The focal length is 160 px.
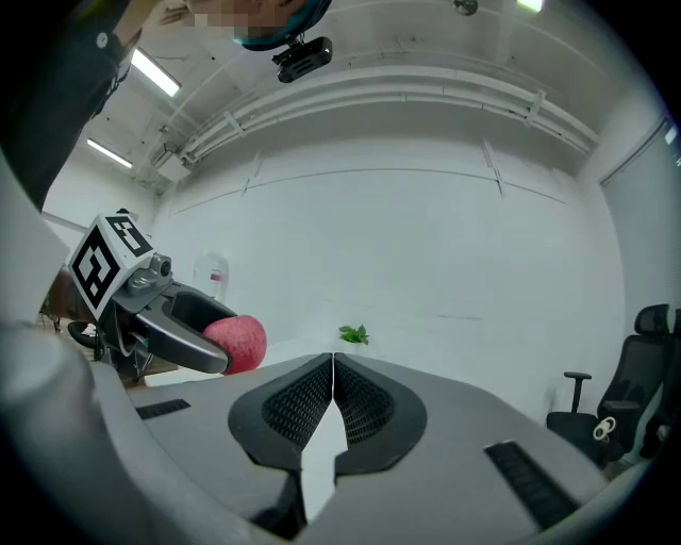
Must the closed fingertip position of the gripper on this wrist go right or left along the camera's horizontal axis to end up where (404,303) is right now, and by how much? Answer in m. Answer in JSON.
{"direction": "right", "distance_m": 0.409}

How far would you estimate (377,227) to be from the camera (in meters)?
1.071

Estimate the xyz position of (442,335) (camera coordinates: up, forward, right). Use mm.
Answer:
(-390, 844, 622)

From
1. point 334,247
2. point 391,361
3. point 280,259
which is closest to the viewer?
point 391,361

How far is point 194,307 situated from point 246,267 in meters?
1.327

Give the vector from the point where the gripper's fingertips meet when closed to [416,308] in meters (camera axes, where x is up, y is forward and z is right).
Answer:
(-0.171, 0.812, 0.477)

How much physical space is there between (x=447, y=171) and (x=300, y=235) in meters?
1.272

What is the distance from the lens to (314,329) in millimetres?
1064

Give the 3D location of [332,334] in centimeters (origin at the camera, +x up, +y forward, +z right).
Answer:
(-42.0, 102.7, -4.9)

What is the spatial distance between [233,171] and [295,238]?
1582 mm

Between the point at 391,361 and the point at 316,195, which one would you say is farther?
the point at 316,195

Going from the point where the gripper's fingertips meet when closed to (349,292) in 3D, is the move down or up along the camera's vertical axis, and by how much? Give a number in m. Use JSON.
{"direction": "down", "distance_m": 0.082}

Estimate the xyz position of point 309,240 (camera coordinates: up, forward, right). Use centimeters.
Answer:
(24.0, 119.0, -23.3)

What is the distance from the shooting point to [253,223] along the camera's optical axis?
4.566 feet

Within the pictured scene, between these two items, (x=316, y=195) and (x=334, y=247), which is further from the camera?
(x=316, y=195)

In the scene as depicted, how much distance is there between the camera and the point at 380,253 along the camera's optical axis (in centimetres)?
103.6

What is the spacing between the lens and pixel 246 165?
1.647 meters

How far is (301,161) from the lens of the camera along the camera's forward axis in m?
1.386

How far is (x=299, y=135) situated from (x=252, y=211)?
104.9 cm

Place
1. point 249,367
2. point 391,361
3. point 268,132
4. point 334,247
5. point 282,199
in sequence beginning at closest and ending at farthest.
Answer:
point 249,367, point 391,361, point 334,247, point 282,199, point 268,132

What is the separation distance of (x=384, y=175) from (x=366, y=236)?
548mm

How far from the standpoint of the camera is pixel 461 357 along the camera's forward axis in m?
0.782

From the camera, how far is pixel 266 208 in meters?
1.381

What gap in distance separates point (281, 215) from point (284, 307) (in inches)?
30.56

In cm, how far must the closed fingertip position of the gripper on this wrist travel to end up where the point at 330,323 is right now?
98.3

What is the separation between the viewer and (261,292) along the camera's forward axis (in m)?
1.231

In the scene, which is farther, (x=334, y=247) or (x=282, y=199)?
(x=282, y=199)
